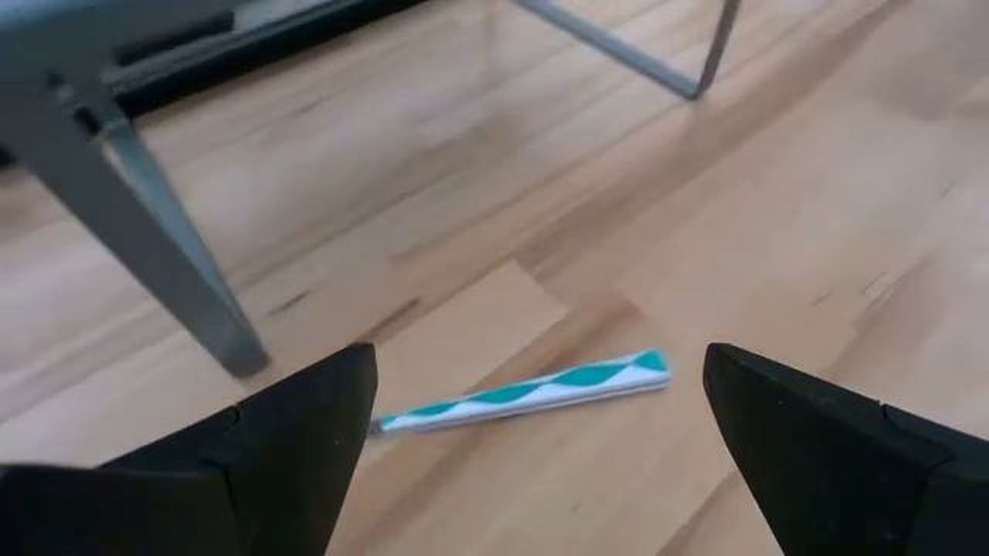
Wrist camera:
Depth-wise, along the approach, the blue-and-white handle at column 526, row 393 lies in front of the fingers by 83 millimetres.
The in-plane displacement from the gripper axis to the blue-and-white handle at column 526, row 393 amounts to 1 millimetre right and 58 millimetres down.
